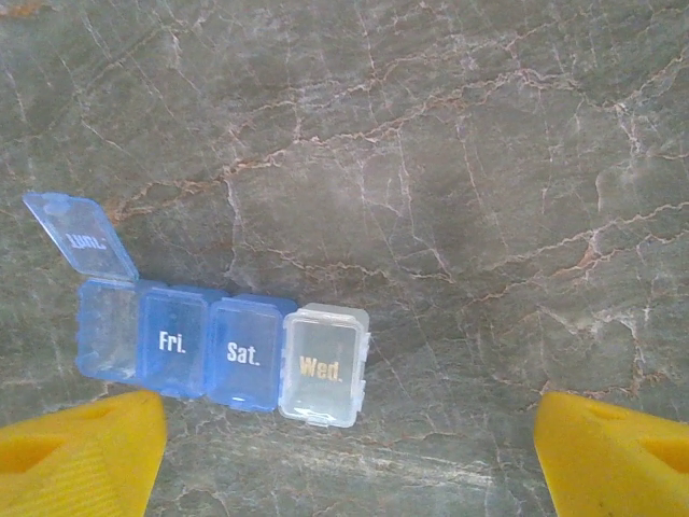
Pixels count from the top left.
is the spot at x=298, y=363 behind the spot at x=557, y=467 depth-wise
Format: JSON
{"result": true}
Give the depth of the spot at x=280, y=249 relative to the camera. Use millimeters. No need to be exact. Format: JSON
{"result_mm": 169}
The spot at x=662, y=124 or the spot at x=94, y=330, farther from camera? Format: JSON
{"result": "spot at x=94, y=330"}
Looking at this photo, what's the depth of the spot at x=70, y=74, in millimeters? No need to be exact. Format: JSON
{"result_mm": 180}
